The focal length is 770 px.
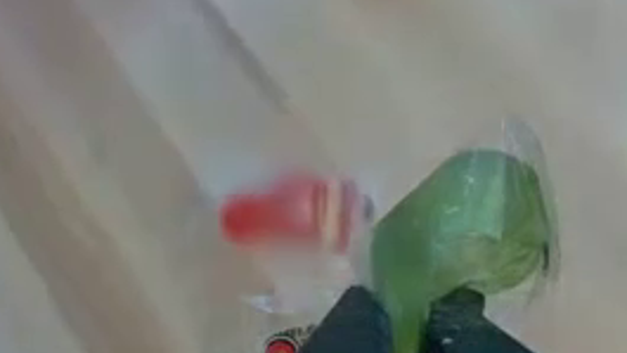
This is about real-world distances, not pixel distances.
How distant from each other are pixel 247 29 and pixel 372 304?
23.6 cm

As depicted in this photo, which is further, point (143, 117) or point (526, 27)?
point (143, 117)

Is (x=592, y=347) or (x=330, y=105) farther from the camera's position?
(x=330, y=105)

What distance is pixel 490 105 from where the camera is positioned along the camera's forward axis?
11.33 inches

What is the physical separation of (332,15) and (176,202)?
97mm

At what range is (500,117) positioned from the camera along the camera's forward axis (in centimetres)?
28.6

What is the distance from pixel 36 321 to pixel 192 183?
0.085 meters

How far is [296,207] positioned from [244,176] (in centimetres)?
2.5

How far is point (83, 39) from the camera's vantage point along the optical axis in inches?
13.29

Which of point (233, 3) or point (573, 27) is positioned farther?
point (233, 3)

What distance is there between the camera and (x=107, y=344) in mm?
305

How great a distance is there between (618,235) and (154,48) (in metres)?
0.199

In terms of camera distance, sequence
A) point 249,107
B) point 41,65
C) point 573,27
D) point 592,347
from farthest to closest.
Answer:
point 41,65
point 249,107
point 573,27
point 592,347

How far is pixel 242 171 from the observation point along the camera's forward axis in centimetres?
30.7

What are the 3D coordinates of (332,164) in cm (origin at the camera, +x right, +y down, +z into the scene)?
(0.8, -0.4, 29.8)

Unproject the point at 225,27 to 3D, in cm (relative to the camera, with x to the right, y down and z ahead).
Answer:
(-3.6, -6.1, 32.2)

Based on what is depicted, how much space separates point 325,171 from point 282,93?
3.7cm

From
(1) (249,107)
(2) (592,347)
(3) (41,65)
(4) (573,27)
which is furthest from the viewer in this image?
(3) (41,65)

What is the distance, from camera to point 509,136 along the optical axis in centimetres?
28.4

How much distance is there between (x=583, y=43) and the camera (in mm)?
284

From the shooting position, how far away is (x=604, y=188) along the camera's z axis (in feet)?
0.891

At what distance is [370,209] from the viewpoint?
0.290 meters

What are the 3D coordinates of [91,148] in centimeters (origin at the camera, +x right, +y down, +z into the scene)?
(-9.2, -1.2, 32.6)
